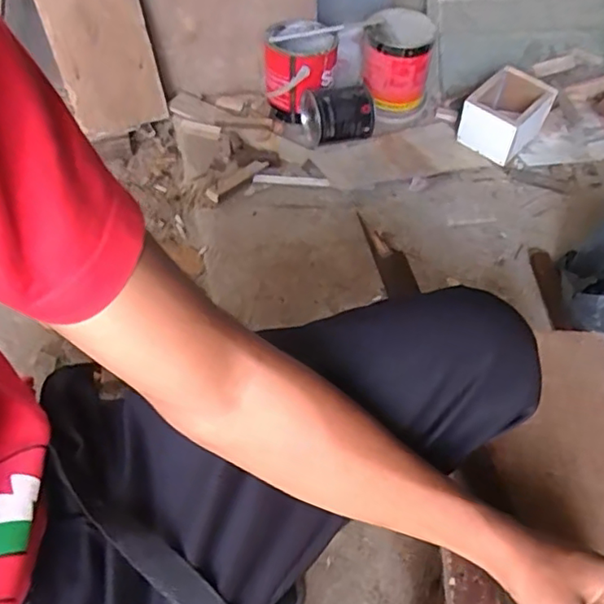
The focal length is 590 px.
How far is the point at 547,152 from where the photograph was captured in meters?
1.23

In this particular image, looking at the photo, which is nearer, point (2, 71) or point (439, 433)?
point (2, 71)

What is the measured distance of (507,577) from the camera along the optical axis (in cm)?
41.2

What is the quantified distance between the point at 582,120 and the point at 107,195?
4.439 feet

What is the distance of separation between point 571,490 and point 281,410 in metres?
0.33

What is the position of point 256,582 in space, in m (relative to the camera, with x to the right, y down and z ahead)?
(-0.033, 0.206, 0.428)

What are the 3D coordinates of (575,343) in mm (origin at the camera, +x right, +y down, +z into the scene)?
(312, 47, 643)

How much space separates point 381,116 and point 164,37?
18.96 inches

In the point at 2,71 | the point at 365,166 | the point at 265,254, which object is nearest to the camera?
the point at 2,71

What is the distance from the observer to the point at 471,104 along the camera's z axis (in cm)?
114.9

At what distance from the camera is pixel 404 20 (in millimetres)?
1317

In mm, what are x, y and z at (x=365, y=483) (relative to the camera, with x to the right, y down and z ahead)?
(43, 121, 386)

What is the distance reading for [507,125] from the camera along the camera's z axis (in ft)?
3.72

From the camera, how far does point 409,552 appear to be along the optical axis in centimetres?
70.2

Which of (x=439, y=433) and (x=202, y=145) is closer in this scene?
(x=439, y=433)

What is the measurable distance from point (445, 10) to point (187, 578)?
1.29 meters

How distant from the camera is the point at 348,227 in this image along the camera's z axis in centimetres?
106.4

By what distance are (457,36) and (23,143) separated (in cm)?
127.2

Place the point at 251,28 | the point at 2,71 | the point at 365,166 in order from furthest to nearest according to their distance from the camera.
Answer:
1. the point at 251,28
2. the point at 365,166
3. the point at 2,71

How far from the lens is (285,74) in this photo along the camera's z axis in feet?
3.93

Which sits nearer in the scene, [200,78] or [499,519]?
[499,519]

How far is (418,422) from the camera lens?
0.44m

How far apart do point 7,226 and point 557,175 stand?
1.16 m
